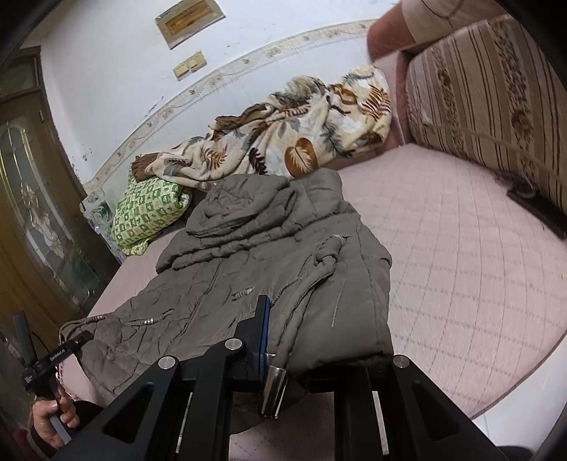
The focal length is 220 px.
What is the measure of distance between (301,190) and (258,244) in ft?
0.543

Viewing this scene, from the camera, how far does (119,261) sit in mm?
1089

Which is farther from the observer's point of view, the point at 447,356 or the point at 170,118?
the point at 170,118

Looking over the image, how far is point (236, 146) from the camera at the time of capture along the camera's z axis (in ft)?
2.365

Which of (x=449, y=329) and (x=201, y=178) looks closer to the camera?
(x=449, y=329)

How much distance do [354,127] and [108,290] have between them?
1.138 m

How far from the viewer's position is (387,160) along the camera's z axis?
56.0 centimetres

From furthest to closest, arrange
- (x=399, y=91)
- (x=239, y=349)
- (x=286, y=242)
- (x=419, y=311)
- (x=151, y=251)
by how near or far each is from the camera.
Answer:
(x=151, y=251) > (x=399, y=91) > (x=286, y=242) > (x=419, y=311) > (x=239, y=349)

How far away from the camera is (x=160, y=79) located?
750mm

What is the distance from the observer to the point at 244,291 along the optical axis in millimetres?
299

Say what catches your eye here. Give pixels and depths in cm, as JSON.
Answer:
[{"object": "leaf-print blanket", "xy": [291, 141], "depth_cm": 65.3}]

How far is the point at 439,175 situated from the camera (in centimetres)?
37.3

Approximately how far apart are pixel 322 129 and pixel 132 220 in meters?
0.827

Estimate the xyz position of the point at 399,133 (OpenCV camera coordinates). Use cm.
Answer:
(42.7, -39.3, 61.4)

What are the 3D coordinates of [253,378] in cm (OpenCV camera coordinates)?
(-0.9, 4.6, 6.5)

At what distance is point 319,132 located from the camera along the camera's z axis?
1.979 feet

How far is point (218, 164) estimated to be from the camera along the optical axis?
2.447 feet

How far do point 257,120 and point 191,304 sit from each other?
69.0 centimetres
